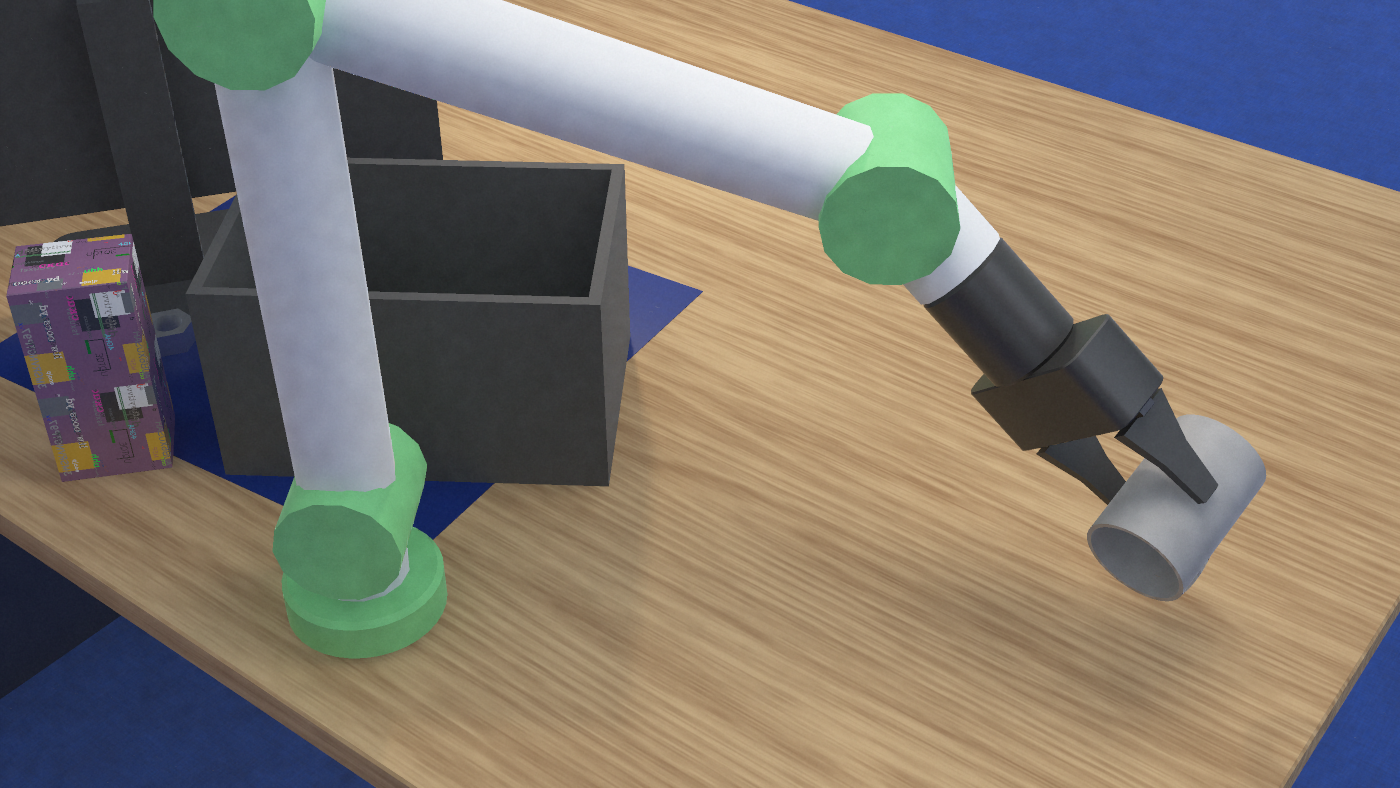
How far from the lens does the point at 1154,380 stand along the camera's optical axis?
41.92 inches

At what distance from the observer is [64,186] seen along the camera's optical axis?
148.6 cm

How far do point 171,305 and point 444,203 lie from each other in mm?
286

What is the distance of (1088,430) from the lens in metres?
1.081

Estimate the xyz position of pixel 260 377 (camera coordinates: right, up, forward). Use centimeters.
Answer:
(-32.7, 1.2, 128.4)

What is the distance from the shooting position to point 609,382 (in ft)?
4.305

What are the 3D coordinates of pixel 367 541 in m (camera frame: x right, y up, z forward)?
(-0.218, -0.097, 1.128)

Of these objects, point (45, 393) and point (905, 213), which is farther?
point (45, 393)

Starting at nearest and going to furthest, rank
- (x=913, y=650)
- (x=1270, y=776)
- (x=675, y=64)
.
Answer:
(x=675, y=64), (x=1270, y=776), (x=913, y=650)

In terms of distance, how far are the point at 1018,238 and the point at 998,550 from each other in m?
0.436

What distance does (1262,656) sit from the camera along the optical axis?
118.8cm

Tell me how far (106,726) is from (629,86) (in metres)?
1.549

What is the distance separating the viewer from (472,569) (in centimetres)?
125.9

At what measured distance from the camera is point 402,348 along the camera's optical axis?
126.1 centimetres

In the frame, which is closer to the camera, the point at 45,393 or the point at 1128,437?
the point at 1128,437

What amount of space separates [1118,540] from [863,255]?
0.878 ft

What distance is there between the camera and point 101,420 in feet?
4.299
